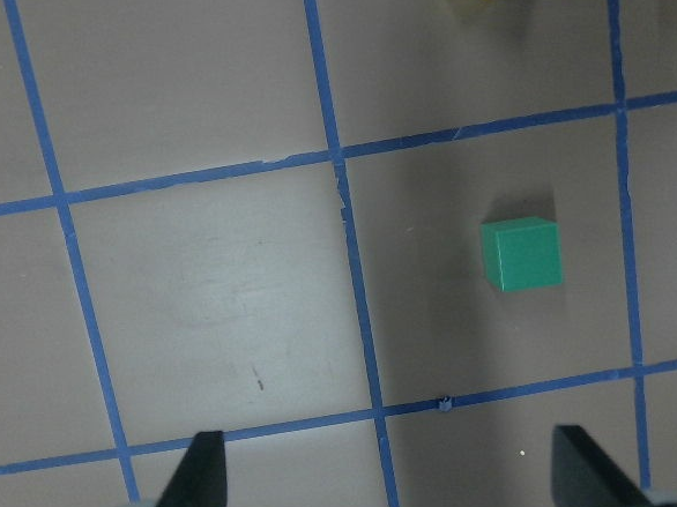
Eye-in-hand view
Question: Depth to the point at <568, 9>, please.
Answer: It's about 43.4 cm away.

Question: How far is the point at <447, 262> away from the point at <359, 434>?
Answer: It comes to 18.1 cm.

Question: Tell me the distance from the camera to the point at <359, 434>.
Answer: 50.3 cm, roughly.

